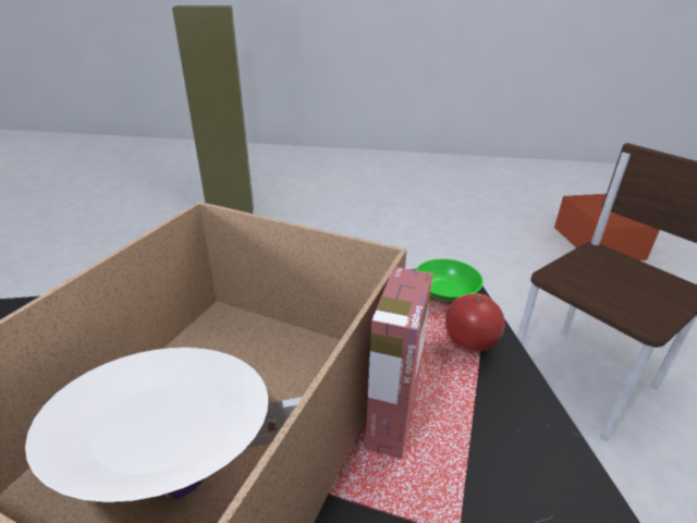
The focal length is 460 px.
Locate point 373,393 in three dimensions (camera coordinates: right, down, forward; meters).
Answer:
(0.024, 0.131, 0.459)

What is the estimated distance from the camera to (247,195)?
2873 millimetres

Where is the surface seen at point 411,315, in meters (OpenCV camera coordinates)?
(0.056, 0.048, 0.416)

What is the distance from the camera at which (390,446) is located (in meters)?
0.494

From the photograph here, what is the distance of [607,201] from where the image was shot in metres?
1.693

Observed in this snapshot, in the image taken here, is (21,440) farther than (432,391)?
No

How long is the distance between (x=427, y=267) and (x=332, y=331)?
0.717ft

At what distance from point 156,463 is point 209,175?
8.412 ft

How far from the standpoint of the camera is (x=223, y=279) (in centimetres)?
69.2

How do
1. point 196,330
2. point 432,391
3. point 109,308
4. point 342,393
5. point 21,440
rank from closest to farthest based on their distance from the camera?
point 342,393, point 21,440, point 109,308, point 432,391, point 196,330

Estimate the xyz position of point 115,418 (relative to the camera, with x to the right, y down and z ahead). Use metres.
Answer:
(-0.219, 0.148, 0.437)

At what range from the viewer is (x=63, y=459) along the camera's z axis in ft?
1.243

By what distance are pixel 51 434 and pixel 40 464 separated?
4.1cm

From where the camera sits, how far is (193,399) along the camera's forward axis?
46.8 cm

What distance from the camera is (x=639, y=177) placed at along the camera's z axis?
159.0 cm

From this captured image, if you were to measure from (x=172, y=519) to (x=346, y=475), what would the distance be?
0.564 ft

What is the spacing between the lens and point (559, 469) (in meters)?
0.496

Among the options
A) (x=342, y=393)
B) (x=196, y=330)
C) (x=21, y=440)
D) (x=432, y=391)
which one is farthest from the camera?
(x=196, y=330)

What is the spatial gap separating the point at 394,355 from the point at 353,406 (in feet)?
0.304

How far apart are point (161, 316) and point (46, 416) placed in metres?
0.216

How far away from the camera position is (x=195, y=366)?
0.502 metres

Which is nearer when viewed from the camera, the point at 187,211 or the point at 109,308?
the point at 109,308
